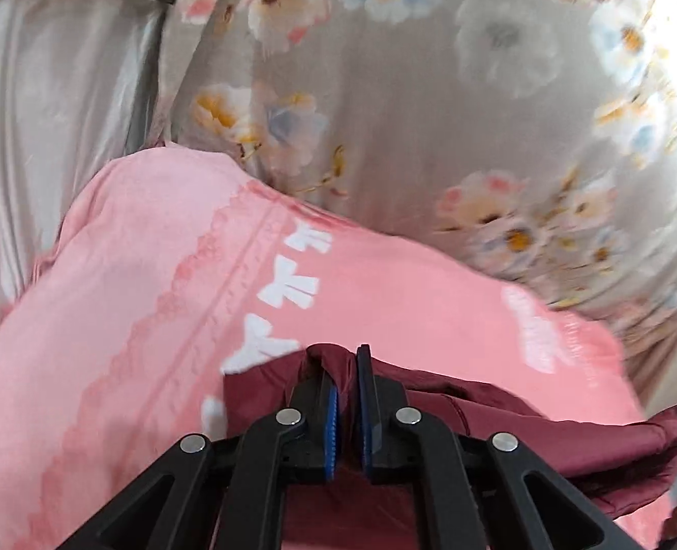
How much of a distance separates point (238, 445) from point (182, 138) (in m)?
0.690

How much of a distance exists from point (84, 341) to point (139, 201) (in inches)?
9.99

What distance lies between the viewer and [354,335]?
509 mm

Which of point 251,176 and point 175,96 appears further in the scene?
point 251,176

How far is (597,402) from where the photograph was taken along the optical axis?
550mm

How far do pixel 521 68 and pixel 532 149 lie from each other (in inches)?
6.77

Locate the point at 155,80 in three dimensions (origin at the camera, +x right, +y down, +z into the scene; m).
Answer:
(-0.337, -0.353, 0.418)

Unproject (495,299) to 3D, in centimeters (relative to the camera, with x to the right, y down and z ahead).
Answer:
(39.7, 6.2, 72.4)

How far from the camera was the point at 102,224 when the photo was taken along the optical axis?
0.400m

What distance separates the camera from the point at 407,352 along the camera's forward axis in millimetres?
517

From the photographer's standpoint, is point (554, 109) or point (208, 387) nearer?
point (208, 387)

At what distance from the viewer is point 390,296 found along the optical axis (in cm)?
59.8

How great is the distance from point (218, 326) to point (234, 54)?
48.0cm

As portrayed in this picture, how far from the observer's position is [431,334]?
563mm

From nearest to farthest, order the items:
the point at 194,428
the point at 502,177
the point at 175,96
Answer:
the point at 194,428, the point at 175,96, the point at 502,177

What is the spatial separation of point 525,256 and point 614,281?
1.201 feet

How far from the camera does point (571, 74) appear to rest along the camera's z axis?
374 mm

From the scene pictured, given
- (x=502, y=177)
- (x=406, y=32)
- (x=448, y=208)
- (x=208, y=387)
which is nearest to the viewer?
(x=208, y=387)

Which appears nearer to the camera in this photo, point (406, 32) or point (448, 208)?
point (406, 32)

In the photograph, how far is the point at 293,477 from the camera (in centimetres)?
6.3

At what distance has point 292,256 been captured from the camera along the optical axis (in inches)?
22.70

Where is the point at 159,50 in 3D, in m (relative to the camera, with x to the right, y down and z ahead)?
(-0.322, -0.397, 0.379)

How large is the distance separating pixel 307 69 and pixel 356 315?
453mm
